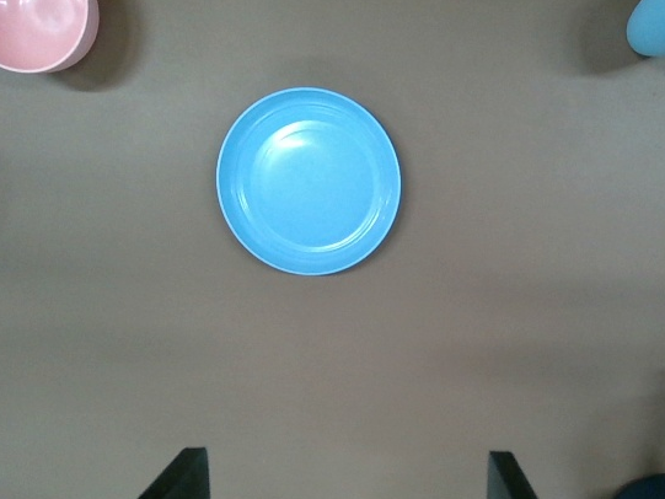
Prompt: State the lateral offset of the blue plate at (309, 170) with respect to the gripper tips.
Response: 68 mm left

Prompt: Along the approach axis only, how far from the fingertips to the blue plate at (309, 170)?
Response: 381 mm

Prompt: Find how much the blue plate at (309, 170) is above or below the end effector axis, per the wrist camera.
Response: 148 mm up

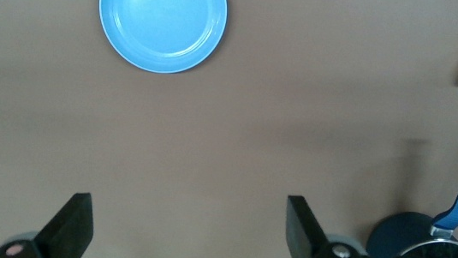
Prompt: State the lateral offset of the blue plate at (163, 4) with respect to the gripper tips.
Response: 66 mm left

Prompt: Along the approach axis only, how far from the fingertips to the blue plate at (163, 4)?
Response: 385 mm

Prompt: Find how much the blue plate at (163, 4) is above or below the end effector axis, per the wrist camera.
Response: 141 mm up

